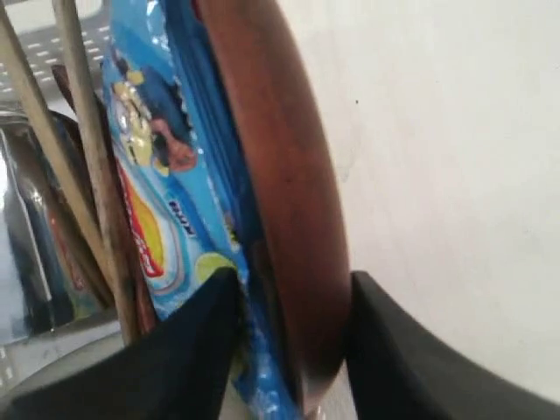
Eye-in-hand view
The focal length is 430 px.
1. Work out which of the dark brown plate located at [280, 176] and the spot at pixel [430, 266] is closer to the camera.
the dark brown plate located at [280, 176]
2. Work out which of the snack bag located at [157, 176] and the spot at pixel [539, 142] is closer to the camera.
the snack bag located at [157, 176]
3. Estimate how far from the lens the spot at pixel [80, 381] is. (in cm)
6.3cm
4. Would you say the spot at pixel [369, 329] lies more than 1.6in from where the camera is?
yes
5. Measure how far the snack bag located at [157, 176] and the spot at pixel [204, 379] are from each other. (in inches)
2.2in
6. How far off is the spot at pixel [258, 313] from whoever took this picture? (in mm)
106mm
